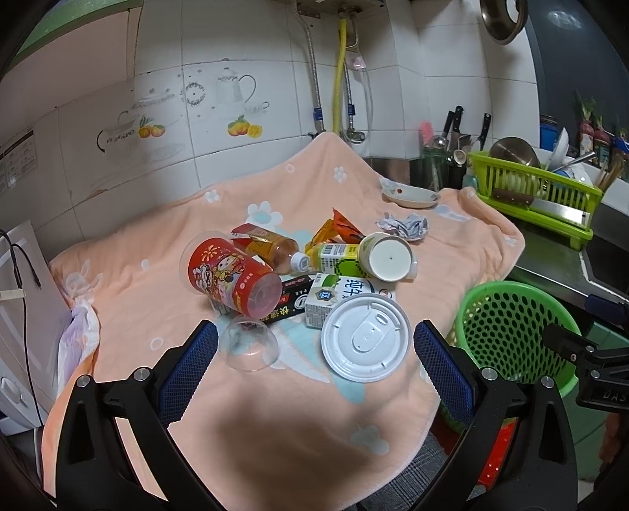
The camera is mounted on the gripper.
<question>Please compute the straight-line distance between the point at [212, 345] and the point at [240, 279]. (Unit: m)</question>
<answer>0.15 m</answer>
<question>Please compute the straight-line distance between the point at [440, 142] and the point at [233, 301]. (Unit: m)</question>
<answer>0.80 m</answer>
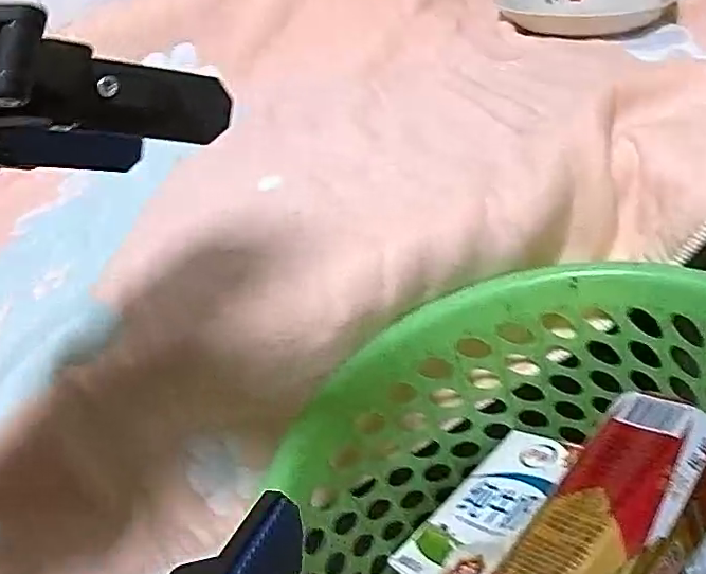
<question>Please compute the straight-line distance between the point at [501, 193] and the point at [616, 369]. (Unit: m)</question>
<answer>0.12 m</answer>
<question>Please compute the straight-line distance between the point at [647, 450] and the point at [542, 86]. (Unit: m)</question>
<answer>0.29 m</answer>
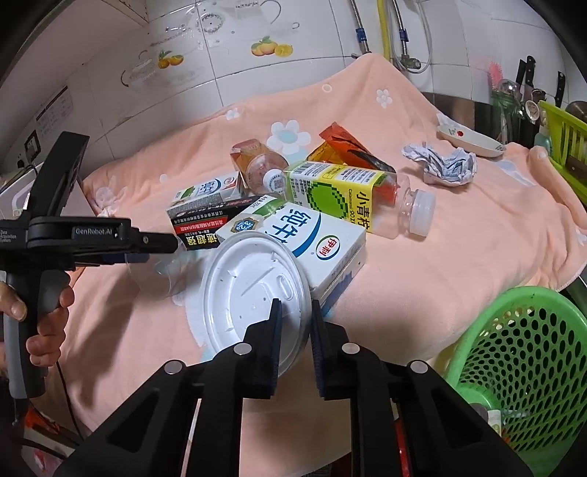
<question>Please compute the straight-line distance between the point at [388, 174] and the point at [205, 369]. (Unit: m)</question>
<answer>0.20 m</answer>
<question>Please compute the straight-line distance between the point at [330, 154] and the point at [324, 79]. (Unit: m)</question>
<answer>0.39 m</answer>
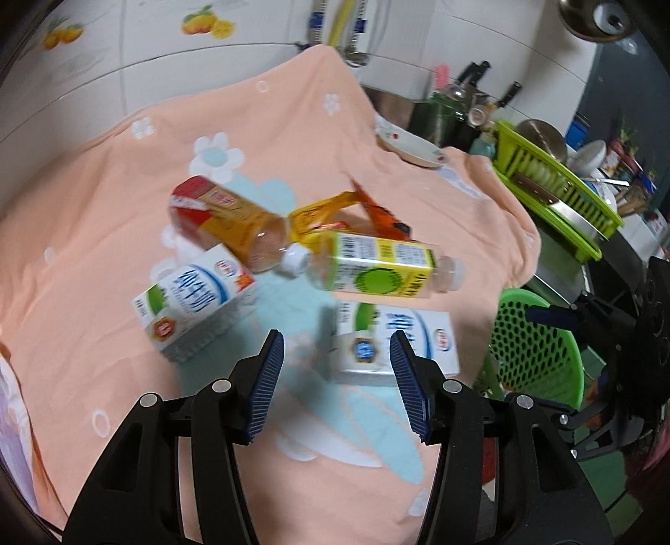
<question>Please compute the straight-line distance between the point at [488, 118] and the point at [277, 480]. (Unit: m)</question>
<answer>0.84 m</answer>
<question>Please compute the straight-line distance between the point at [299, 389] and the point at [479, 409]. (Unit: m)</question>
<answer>0.17 m</answer>
